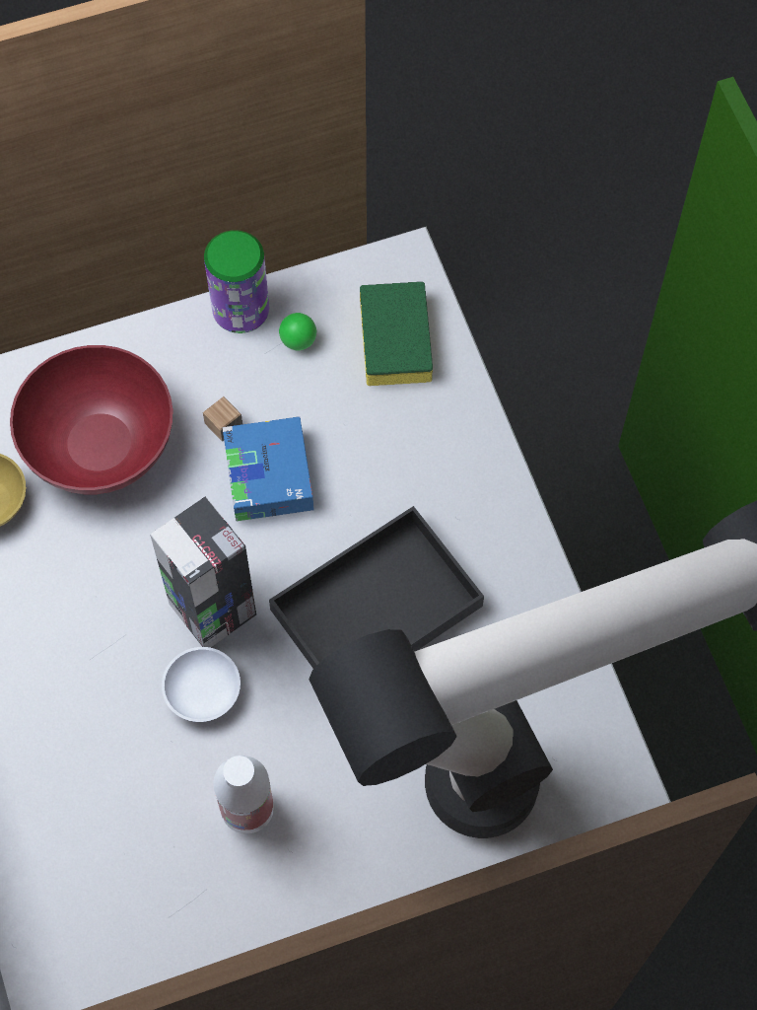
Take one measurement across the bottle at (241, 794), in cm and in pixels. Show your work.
True size ≈ 5.3 cm
Endpoints: (217, 800), (270, 789)
Size in the image = sqrt((270 - 217)^2 + (800 - 789)^2) = 54 px
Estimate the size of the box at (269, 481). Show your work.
True size ≈ 10.4 cm
Endpoints: (261, 422), (275, 515)
Size in the image = sqrt((275 - 261)^2 + (515 - 422)^2) = 94 px
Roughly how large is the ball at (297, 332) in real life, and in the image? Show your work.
True size ≈ 4.1 cm
Endpoints: (297, 313), (297, 349)
Size in the image = 349 - 313 = 36 px
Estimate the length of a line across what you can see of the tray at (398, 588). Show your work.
True size ≈ 19.3 cm
Endpoints: (302, 651), (451, 554)
Size in the image = sqrt((451 - 302)^2 + (651 - 554)^2) = 178 px
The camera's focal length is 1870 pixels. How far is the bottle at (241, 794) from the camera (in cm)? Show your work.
Distance = focal length * true size / size in the image = 1870 * 5.3 / 54 = 183.5 cm
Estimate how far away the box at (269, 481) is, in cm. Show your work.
Distance = focal length * true size / size in the image = 1870 * 10.4 / 94 = 206.9 cm
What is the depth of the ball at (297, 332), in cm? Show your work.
Distance = focal length * true size / size in the image = 1870 * 4.1 / 36 = 213.0 cm
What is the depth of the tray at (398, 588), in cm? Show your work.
Distance = focal length * true size / size in the image = 1870 * 19.3 / 178 = 202.8 cm
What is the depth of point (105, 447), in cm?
208.7
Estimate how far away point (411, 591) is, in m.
2.019
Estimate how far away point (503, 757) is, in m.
1.754
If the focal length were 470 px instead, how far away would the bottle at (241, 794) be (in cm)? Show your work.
Distance = focal length * true size / size in the image = 470 * 5.3 / 54 = 46.1 cm
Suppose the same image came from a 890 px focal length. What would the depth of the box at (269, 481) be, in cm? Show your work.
Distance = focal length * true size / size in the image = 890 * 10.4 / 94 = 98.5 cm
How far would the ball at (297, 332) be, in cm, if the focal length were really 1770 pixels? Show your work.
Distance = focal length * true size / size in the image = 1770 * 4.1 / 36 = 201.6 cm
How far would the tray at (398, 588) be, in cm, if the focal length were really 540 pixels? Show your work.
Distance = focal length * true size / size in the image = 540 * 19.3 / 178 = 58.6 cm
